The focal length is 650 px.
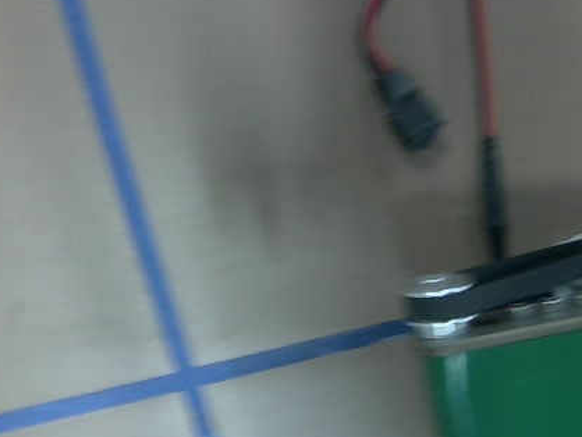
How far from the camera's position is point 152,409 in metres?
0.311

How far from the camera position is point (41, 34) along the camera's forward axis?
28.6 cm

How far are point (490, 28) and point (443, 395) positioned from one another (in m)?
0.168

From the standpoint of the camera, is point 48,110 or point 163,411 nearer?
point 48,110

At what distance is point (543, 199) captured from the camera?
310mm

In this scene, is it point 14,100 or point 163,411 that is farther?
point 163,411

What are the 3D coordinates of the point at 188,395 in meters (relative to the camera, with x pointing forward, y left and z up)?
(0.311, 0.049, -0.086)

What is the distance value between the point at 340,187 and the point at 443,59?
75 mm

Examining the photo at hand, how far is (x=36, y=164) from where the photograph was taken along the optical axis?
0.292 meters

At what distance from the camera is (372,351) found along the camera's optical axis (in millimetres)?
315

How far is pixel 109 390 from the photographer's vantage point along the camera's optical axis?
308 mm

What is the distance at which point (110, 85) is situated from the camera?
0.290 m

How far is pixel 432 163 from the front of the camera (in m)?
0.304

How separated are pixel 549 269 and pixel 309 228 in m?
0.110

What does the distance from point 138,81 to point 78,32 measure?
3.2 cm

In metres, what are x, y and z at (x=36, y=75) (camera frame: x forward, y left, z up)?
(0.288, 0.110, 0.062)

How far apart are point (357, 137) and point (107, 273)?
13.1 cm

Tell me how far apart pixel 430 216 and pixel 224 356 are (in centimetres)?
12.0

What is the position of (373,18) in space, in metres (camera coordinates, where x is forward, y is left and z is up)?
(0.293, -0.037, 0.090)

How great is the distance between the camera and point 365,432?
32.1 cm

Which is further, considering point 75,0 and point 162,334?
point 162,334
